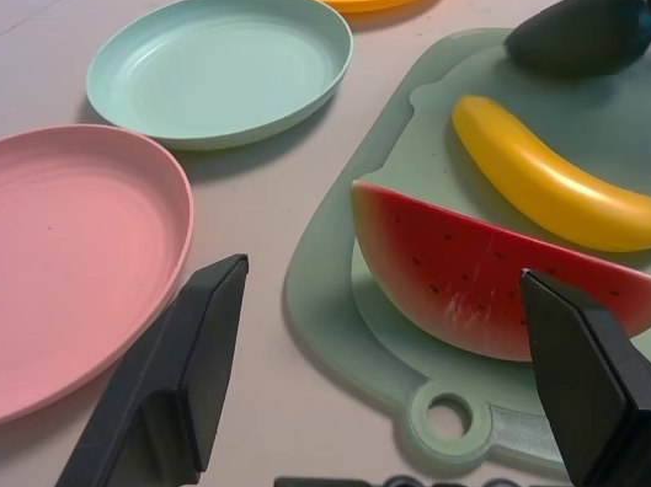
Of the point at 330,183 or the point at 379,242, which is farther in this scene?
the point at 330,183

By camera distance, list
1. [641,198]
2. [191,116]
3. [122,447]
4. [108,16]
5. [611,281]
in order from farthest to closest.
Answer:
[108,16] > [191,116] > [641,198] > [611,281] > [122,447]

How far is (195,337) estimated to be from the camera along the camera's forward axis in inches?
3.52

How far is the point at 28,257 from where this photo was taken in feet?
0.877

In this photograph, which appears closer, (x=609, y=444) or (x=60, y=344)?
(x=609, y=444)

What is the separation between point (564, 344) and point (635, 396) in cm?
2.3

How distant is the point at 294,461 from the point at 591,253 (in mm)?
171

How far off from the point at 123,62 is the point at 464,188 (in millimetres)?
271

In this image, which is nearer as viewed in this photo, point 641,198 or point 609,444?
point 609,444

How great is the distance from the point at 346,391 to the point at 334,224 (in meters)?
0.095

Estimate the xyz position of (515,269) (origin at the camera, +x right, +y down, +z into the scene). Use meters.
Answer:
(0.069, 0.010, 0.174)

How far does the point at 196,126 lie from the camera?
32.9cm

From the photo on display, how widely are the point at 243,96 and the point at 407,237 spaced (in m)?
0.210

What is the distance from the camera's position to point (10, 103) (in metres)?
0.382

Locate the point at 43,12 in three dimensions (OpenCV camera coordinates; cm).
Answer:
(-26.8, -22.0, 47.5)

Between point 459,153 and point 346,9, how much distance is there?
185 millimetres

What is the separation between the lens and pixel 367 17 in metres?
0.407

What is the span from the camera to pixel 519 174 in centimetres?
24.4

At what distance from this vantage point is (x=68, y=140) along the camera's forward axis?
301mm

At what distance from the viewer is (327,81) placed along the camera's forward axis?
34.4 centimetres

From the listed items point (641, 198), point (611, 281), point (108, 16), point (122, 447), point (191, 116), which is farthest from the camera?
point (108, 16)

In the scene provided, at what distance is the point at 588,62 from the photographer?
0.314 meters

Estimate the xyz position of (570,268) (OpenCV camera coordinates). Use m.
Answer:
(0.085, 0.009, 0.165)
